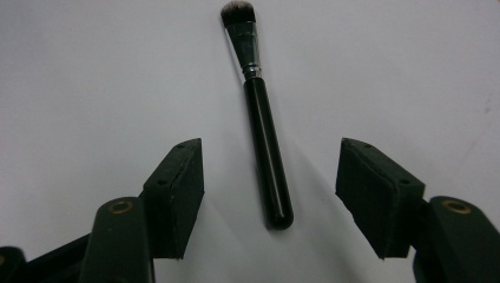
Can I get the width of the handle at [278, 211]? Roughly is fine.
1 centimeter
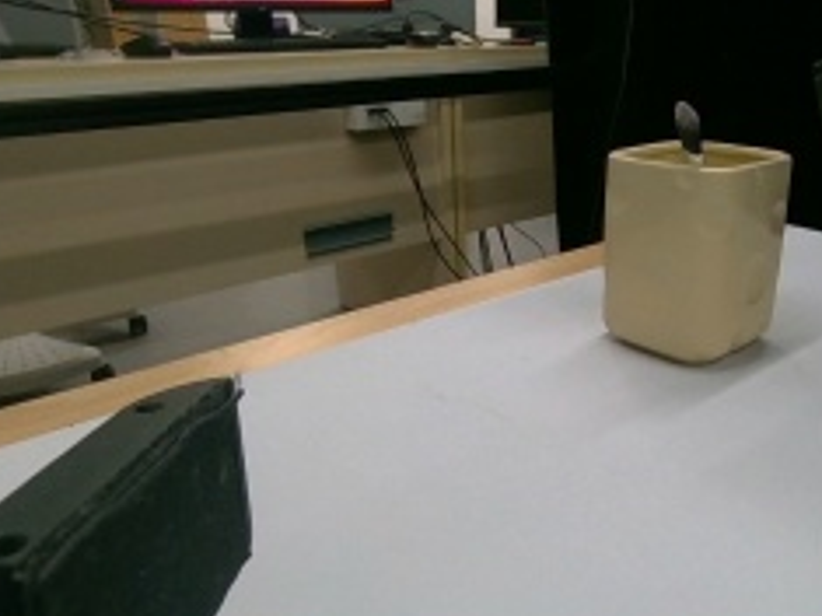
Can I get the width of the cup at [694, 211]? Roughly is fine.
9 centimeters
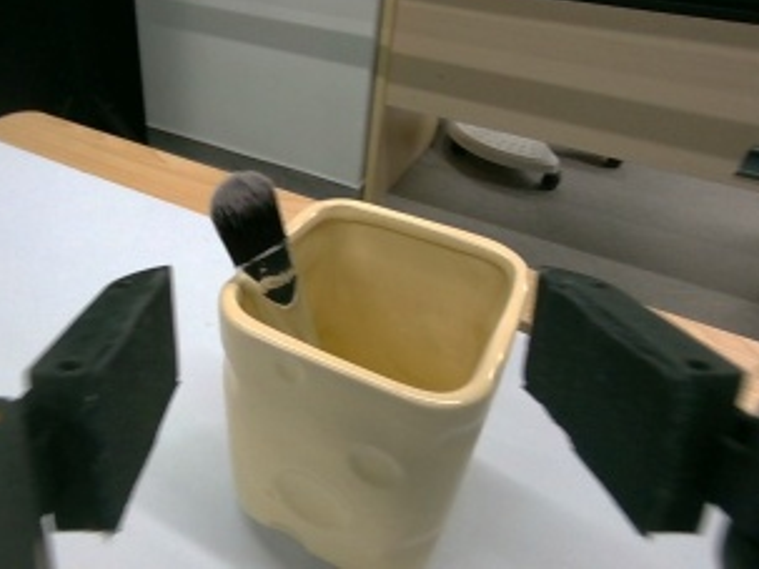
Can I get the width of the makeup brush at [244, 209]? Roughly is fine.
2 centimeters
